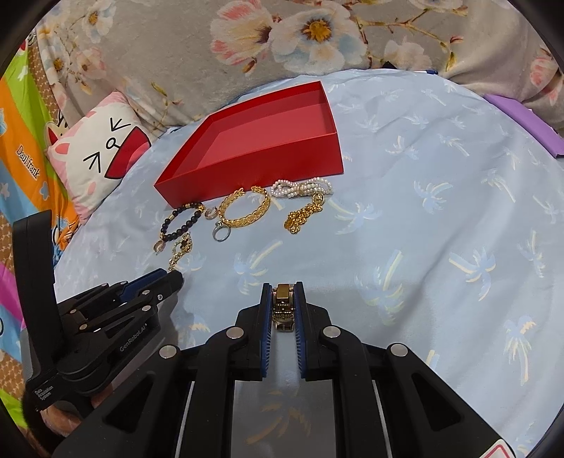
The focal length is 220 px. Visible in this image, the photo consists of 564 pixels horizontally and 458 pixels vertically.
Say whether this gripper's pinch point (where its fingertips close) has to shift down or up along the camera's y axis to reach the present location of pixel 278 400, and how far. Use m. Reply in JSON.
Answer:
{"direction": "down", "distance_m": 0.066}

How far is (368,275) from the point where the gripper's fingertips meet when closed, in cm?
6.2

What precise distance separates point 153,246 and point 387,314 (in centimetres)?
27.2

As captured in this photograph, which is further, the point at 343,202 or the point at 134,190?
the point at 134,190

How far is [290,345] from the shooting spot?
0.433 ft

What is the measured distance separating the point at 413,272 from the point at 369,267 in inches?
1.31

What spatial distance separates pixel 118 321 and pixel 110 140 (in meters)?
0.650

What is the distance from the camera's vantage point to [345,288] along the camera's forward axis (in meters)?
0.146

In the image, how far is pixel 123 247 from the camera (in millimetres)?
279

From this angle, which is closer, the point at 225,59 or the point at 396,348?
the point at 396,348

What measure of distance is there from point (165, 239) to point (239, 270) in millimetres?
127

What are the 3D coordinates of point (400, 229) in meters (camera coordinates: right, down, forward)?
(0.095, -0.006, 0.160)

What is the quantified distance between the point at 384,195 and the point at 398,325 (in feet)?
0.395

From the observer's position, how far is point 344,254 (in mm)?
163

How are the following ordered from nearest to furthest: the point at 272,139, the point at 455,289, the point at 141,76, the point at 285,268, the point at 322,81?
the point at 455,289 < the point at 285,268 < the point at 272,139 < the point at 322,81 < the point at 141,76

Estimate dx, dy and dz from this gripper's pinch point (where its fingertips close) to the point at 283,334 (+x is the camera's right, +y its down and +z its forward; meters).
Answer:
(-0.001, 0.030, 0.009)

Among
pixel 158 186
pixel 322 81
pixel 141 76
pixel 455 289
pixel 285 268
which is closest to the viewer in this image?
pixel 455 289

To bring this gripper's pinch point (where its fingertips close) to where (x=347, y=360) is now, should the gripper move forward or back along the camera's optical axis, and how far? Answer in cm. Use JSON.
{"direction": "back", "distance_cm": 7.0}

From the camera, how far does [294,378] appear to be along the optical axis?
0.382 ft

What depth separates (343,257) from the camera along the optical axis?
16.2 centimetres

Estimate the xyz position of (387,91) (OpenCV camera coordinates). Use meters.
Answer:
(0.193, -0.269, 0.304)

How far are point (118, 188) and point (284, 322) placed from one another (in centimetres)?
62.9

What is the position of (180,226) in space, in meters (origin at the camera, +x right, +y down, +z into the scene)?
(-0.132, -0.013, 0.258)

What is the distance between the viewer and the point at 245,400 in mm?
113

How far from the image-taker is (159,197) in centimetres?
33.6

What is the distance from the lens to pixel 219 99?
528mm

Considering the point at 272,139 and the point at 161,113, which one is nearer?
the point at 272,139
